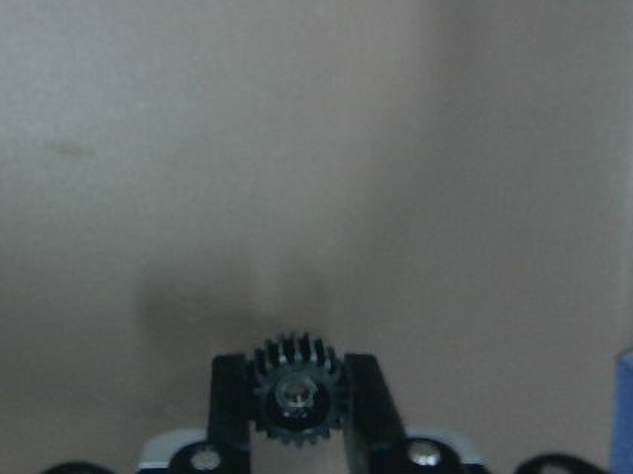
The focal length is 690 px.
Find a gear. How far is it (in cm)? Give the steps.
Position in the image: (298, 377)
Opposite edges: (254, 393), (344, 384)
Apparent size = sqrt((344 - 254)^2 + (393 - 384)^2) = 90 px
Physical size: about 1.8 cm
Depth = focal length * physical size / apparent size = 690 * 1.8 / 90 = 13.8 cm
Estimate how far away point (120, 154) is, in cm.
15.3
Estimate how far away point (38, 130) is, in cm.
15.2
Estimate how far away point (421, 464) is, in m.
0.111
